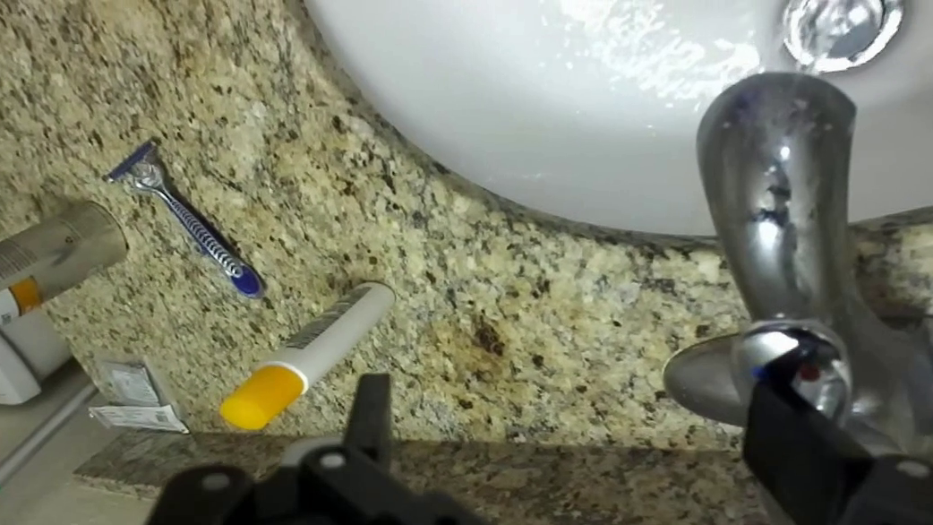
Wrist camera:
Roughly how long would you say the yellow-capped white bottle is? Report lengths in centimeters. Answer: 11.8cm.
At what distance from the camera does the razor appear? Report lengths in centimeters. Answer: 44.8cm.
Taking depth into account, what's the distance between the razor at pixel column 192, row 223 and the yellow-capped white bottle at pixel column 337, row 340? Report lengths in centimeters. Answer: 16.9cm.
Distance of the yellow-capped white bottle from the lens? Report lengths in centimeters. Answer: 35.0cm.
